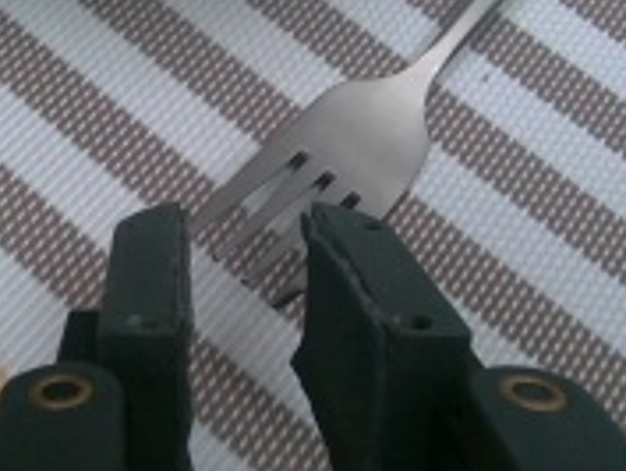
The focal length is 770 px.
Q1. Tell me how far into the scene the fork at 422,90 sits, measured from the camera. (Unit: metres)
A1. 0.149

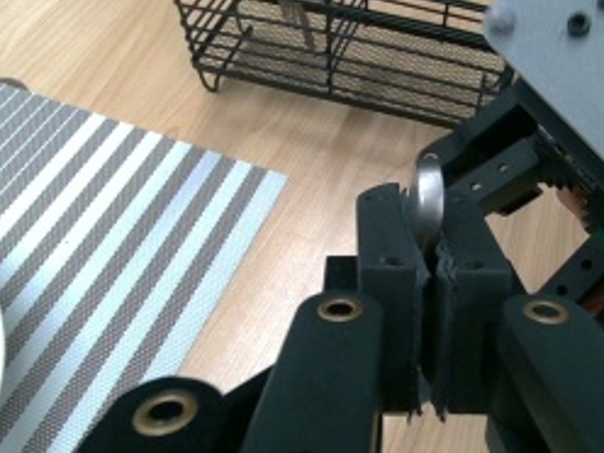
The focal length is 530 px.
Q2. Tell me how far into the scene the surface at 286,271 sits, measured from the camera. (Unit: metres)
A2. 0.308

